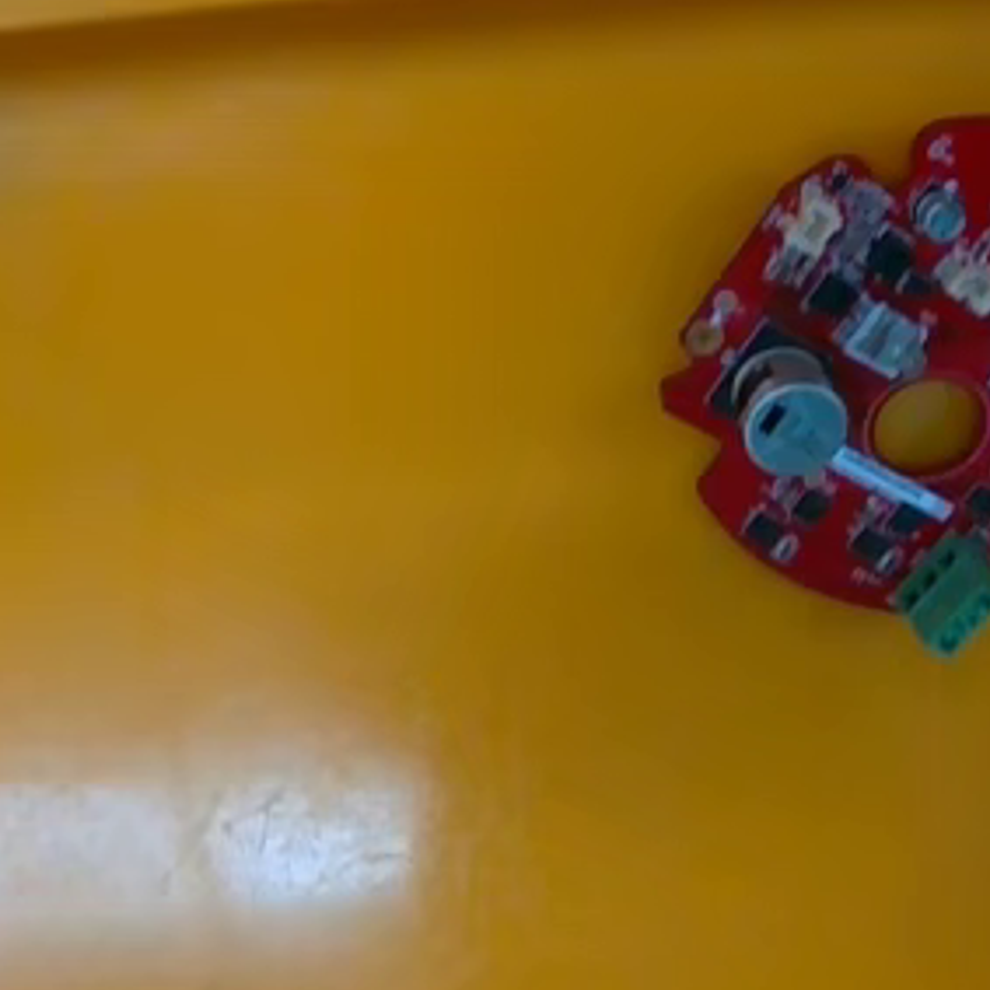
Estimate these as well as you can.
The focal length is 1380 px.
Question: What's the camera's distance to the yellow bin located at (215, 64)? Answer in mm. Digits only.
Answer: 211

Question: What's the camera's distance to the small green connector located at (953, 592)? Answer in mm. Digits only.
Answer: 242

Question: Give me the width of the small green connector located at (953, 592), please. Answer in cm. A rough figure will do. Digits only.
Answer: 2

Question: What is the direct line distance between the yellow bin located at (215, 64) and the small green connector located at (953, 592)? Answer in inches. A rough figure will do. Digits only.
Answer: 6

